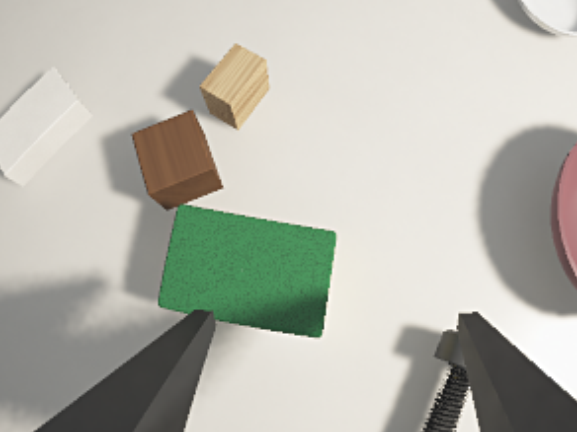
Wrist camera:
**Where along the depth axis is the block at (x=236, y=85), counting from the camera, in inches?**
around 10.1 inches

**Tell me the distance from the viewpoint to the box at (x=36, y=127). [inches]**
around 10.6 inches

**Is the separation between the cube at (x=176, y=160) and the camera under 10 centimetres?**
no

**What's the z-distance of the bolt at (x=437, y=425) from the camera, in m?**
around 0.222 metres

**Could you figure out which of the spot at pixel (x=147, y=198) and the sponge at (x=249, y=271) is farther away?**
the spot at pixel (x=147, y=198)

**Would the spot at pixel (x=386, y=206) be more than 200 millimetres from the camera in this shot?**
yes

